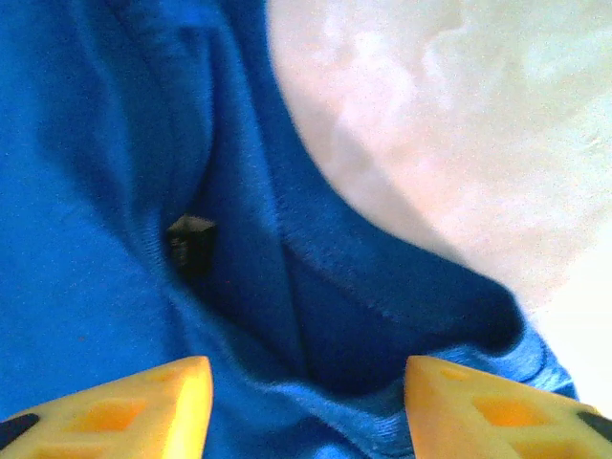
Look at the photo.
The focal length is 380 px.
Between the spot at pixel (76, 420) and the stitched collar near (325, 277), what's the distance? Roughly is fine.
Answer: 0.07 metres
What is the Euclidean distance between the spot at pixel (544, 402) and the spot at pixel (335, 304)? Roughly is fine.
Answer: 0.06 metres
distance camera the spot at pixel (426, 184)
Roughly is fine.
Answer: 0.11 metres
distance from camera to the stitched collar near (325, 277)? Roughly is fine.
Answer: 0.11 metres
Of the spot at pixel (308, 279) and the spot at pixel (76, 420), which has the smaller depth?
Answer: the spot at pixel (76, 420)
Estimate the camera's range to the spot at pixel (37, 173). Roughly is fine.
Answer: 0.12 metres
is the camera less than 0.2 metres away from the spot at pixel (279, 111)
Answer: yes
